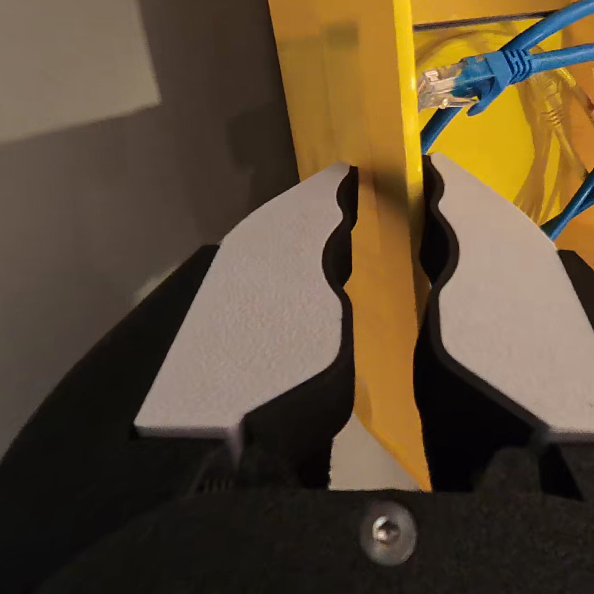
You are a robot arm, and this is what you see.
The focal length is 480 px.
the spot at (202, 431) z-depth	7.1 centimetres
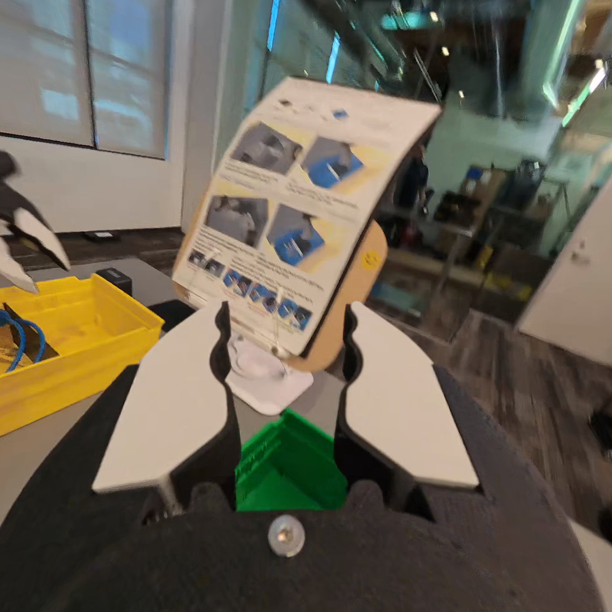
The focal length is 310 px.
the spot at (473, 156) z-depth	480.8 centimetres
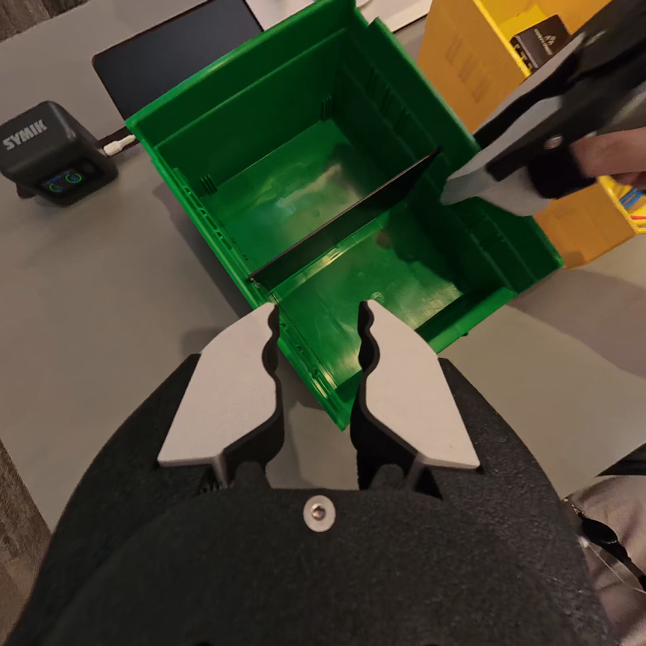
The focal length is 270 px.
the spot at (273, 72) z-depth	23.2 centimetres
